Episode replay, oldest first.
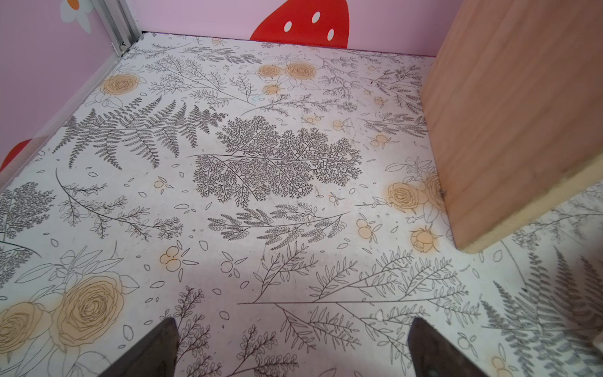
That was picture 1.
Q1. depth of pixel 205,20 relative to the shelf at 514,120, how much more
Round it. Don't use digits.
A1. Twenty-two centimetres.

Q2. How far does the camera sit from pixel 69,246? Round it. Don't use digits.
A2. Sixteen centimetres.

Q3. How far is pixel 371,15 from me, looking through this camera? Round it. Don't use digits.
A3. Thirty-six centimetres.

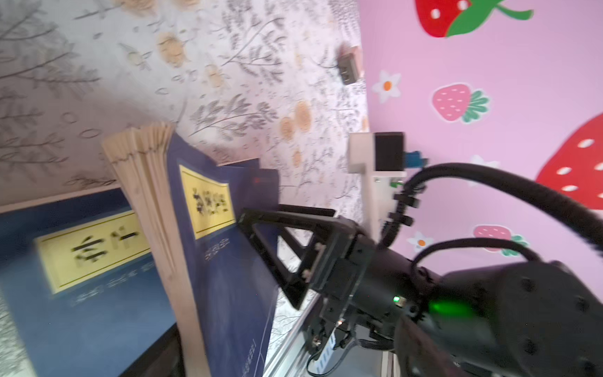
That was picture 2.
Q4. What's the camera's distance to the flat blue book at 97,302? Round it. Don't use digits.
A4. Fourteen centimetres.

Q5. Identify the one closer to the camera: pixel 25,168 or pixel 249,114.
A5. Pixel 25,168.

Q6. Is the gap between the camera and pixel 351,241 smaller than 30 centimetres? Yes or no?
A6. Yes.

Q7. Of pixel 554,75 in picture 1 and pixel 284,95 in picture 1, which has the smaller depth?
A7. Pixel 554,75 in picture 1.

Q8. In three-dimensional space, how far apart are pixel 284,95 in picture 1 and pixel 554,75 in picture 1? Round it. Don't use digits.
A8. Twenty-two centimetres.

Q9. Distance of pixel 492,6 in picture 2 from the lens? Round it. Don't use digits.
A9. Forty centimetres.

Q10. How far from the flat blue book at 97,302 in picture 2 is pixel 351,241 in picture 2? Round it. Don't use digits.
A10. Seventeen centimetres.

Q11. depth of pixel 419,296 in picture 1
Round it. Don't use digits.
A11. Sixteen centimetres.

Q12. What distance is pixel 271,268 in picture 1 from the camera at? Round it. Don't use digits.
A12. Sixteen centimetres.

